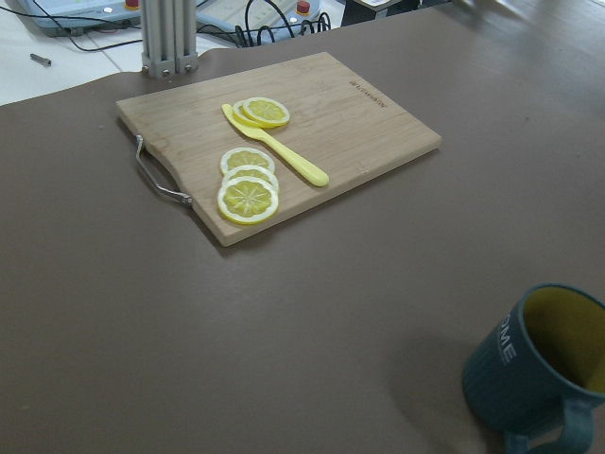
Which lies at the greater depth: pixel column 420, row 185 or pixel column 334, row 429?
Pixel column 420, row 185
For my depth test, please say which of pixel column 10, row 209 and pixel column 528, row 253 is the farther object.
Pixel column 528, row 253
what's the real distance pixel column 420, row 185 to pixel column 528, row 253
0.139 m
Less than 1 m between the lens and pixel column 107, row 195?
Yes
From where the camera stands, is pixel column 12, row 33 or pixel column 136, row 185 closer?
Pixel column 136, row 185
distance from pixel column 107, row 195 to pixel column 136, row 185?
0.029 m
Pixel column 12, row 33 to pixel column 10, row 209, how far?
0.575 m
